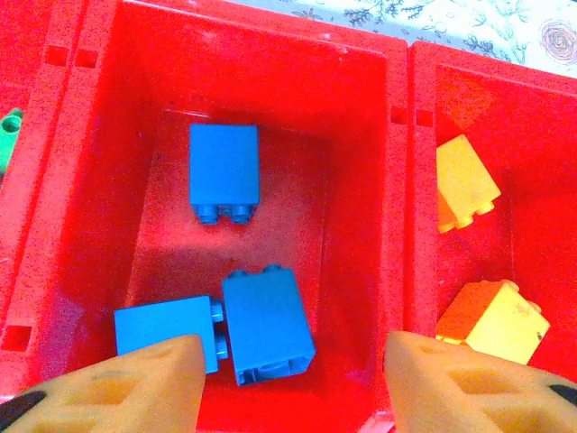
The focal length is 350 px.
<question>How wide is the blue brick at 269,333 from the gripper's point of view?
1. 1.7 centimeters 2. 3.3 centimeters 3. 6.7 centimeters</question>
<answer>2</answer>
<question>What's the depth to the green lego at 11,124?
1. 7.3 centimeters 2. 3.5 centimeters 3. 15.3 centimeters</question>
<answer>3</answer>
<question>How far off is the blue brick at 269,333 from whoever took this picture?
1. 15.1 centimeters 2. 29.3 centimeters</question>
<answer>1</answer>
